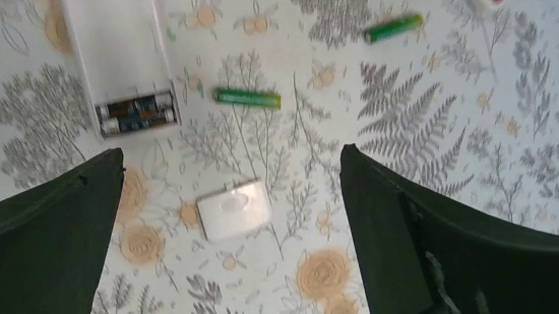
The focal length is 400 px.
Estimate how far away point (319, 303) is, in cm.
31.0
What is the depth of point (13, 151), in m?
0.238
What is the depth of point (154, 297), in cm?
27.5
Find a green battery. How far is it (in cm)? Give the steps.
Location: (412, 21)
Edges: (363, 37), (422, 18)
Apparent size = √((422 - 363)² + (37 - 18)²) = 62 px
True size ≈ 4.5 cm
Depth = focal length · true size / apparent size = 400 · 4.5 / 62 = 29.0 cm
